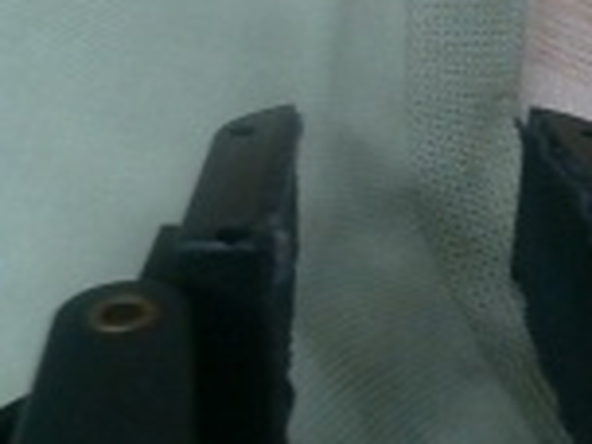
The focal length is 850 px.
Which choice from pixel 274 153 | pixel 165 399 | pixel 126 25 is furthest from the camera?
pixel 126 25

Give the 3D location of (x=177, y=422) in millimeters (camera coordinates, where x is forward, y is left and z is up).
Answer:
(59, 8, -13)

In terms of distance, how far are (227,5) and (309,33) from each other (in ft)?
0.04

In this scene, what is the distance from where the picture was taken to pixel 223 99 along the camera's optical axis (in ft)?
0.35

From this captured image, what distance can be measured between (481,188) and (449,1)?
2.4 centimetres

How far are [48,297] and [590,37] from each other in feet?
0.28

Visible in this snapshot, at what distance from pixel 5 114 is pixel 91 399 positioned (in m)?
0.06

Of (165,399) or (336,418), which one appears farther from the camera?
(336,418)

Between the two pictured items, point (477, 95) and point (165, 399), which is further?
point (477, 95)

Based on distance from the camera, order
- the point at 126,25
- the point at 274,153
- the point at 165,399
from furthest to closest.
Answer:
1. the point at 126,25
2. the point at 274,153
3. the point at 165,399

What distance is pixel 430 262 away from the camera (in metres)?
0.10

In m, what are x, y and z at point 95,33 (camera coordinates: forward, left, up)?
(0.110, 0.026, 0.025)

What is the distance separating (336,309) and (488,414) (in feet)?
0.07

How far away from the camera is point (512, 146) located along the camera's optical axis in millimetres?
100

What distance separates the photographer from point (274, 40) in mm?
108

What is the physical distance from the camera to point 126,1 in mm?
112

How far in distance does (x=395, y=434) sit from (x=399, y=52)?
0.04 metres

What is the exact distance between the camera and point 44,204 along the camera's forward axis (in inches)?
4.03

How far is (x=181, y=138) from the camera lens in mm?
105

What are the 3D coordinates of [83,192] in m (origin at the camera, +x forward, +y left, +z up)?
(0.103, 0.025, 0.004)

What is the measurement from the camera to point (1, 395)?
0.10 meters

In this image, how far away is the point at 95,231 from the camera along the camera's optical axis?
0.334 ft

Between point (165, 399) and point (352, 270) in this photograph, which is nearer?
point (165, 399)
